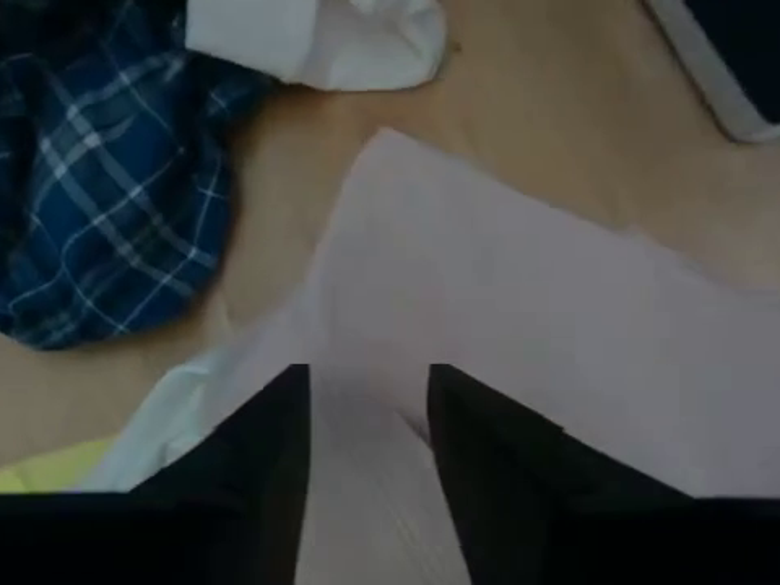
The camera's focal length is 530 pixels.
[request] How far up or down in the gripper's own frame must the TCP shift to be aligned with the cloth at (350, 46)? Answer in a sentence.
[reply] Move 77 millimetres up.
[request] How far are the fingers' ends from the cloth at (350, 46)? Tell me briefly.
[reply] Around 180 millimetres, I'd say.
